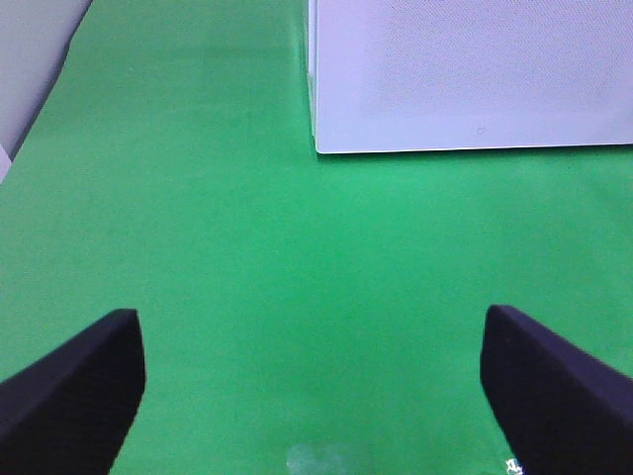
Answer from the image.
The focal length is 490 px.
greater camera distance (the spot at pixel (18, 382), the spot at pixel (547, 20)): The spot at pixel (547, 20).
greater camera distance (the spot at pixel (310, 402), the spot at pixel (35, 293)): The spot at pixel (35, 293).
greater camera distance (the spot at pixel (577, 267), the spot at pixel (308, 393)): The spot at pixel (577, 267).
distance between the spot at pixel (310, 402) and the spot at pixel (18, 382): 28.1 cm.
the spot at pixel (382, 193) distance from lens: 46.9 cm.
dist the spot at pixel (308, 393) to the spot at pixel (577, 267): 24.7 cm.
